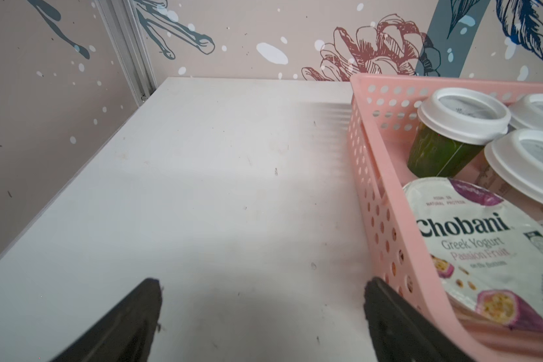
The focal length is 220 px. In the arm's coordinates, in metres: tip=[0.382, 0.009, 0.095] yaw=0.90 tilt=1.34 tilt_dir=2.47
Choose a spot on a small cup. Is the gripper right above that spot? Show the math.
Small cup: at (462, 115)
Going straight down, the gripper lands at: (263, 342)
Offset right in the picture: about 0.182 m
Offset up in the picture: about 0.136 m
Picture right, in the arm's axes = (cos(yaw), sin(yaw)) = (cos(0.90), sin(0.90)) = (0.622, 0.783)
Picture up, in the arm's axes = (-sin(yaw), cos(yaw)) = (-0.783, 0.622)
Move = offset right * picture right + offset up * picture up = 0.182 * (0.622, 0.783) + 0.136 * (-0.783, 0.622) = (0.007, 0.227) m
Target = tip + move = (0.382, 0.009) + (0.007, 0.227) = (0.389, 0.236) m
Length of the move = sqrt(0.007^2 + 0.227^2) = 0.227 m
Lined up (within 0.02 m)? 0.227 >= 0.02, so no
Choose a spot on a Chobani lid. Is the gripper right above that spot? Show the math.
Chobani lid: at (482, 251)
Going straight down, the gripper lands at: (263, 342)
Offset right in the picture: about 0.138 m
Offset up in the picture: about 0.030 m
Picture right, in the arm's axes = (cos(yaw), sin(yaw)) = (cos(0.90), sin(0.90)) = (0.622, 0.783)
Picture up, in the arm's axes = (-sin(yaw), cos(yaw)) = (-0.783, 0.622)
Move = offset right * picture right + offset up * picture up = 0.138 * (0.622, 0.783) + 0.030 * (-0.783, 0.622) = (0.062, 0.127) m
Target = tip + move = (0.382, 0.009) + (0.062, 0.127) = (0.444, 0.136) m
Length of the move = sqrt(0.062^2 + 0.127^2) = 0.141 m
Lined up (within 0.02 m)? 0.141 >= 0.02, so no
